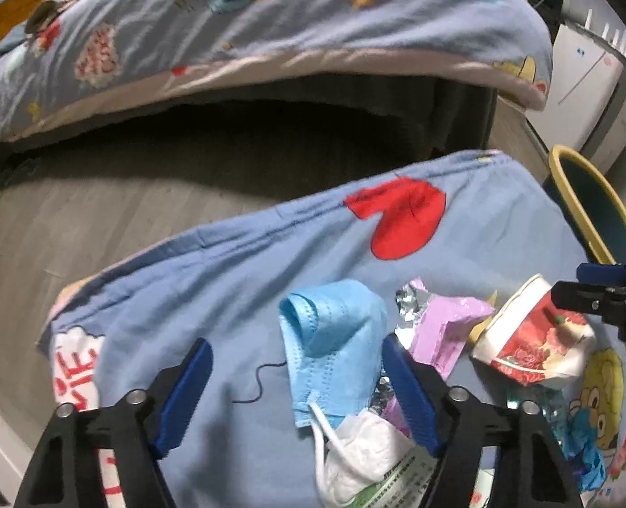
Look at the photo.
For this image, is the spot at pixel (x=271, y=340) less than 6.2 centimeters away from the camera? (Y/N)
N
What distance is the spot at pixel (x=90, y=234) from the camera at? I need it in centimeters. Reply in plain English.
In this image, the depth of the spot at pixel (x=90, y=234) is roughly 45.9 centimeters.
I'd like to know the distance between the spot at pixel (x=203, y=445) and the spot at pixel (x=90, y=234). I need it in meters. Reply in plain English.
Straight-line distance, the spot at pixel (x=203, y=445) to the spot at pixel (x=90, y=234): 0.573 meters.
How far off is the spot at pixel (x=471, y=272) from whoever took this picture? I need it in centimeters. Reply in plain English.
In camera coordinates, the spot at pixel (x=471, y=272) has a depth of 18.1 centimeters.
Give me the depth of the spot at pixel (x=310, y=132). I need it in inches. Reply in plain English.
The camera sees the spot at pixel (x=310, y=132) at a depth of 24.4 inches.
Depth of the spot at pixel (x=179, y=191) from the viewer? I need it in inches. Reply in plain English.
The depth of the spot at pixel (x=179, y=191) is 20.4 inches.
